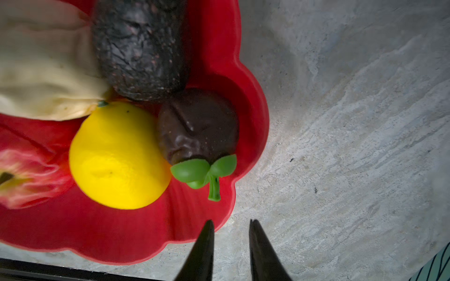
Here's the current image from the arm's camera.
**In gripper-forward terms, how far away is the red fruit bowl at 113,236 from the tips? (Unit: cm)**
3.7

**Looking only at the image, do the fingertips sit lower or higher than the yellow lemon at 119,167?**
Lower.

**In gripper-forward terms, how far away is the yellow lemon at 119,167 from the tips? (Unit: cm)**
2.4

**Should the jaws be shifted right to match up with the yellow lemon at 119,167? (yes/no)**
No.

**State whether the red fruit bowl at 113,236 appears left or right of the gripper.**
left

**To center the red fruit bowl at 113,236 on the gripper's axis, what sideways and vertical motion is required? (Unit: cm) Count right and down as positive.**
(-11.7, 6.5)

